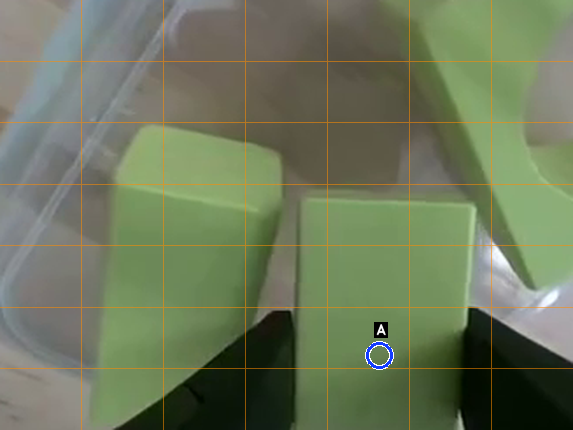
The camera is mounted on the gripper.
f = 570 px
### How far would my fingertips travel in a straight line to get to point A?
1.2 cm

